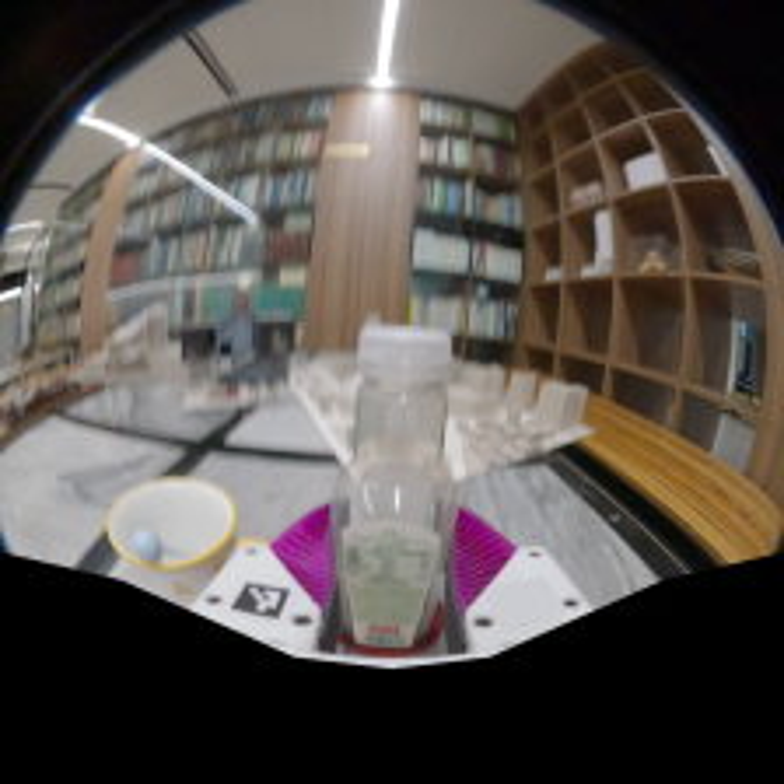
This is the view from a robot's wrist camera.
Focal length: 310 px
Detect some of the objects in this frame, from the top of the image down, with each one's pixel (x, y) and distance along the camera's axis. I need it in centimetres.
wooden bookshelf: [470, 166]; 197.2 cm
white box: [603, 225]; 121.3 cm
white box: [575, 397]; 63.1 cm
white box: [519, 397]; 75.2 cm
white box: [551, 407]; 63.9 cm
white architectural model: [488, 425]; 61.2 cm

